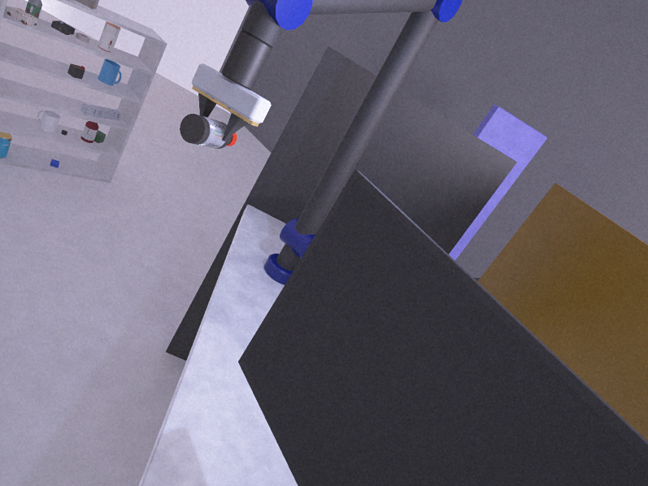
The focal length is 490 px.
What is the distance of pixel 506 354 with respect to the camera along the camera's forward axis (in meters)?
0.423

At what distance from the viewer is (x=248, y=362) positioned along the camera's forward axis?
2.273 ft

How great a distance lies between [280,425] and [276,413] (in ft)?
0.052

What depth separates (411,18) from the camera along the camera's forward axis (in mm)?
1000

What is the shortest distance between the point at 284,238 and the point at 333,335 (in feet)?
2.185

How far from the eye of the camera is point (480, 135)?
2.197m

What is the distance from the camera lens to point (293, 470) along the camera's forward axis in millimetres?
592

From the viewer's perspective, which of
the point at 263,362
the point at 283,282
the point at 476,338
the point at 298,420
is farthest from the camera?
the point at 283,282

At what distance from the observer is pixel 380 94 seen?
1.054 meters

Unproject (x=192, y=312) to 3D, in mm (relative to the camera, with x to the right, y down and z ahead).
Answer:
(-464, 245, 1731)

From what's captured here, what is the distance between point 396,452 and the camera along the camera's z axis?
1.604ft

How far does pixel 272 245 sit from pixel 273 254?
0.132m

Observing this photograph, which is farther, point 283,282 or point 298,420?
point 283,282

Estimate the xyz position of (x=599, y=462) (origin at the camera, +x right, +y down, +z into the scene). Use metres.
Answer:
(0.201, 0.160, 0.359)

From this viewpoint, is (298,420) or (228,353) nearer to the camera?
(298,420)

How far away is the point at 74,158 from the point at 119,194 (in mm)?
325

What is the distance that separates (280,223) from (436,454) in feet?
3.863

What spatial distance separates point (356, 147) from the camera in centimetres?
110.5

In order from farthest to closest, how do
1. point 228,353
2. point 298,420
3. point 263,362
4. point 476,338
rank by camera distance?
point 228,353 → point 263,362 → point 298,420 → point 476,338

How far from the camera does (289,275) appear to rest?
123.1 centimetres

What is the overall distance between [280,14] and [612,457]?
0.676m

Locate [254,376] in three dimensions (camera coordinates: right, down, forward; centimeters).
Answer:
(-9.5, 18.4, 67.7)

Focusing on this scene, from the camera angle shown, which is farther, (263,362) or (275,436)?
(263,362)
